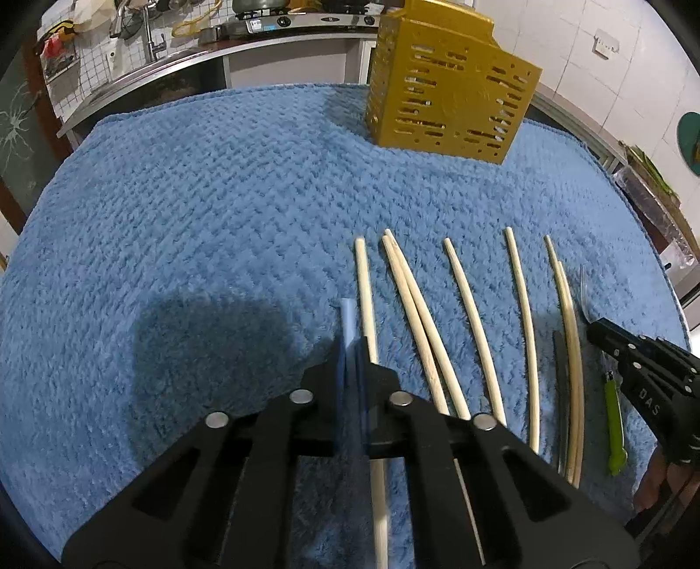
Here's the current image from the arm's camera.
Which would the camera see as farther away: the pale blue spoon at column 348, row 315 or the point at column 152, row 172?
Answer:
point at column 152, row 172
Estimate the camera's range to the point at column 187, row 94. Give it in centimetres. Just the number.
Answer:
66.3
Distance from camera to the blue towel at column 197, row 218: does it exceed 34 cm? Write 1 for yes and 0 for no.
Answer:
0
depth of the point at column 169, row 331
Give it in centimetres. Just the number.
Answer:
12.6
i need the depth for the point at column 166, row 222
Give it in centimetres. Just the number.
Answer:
16.7
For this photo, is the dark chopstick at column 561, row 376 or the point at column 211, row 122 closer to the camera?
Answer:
dark chopstick at column 561, row 376
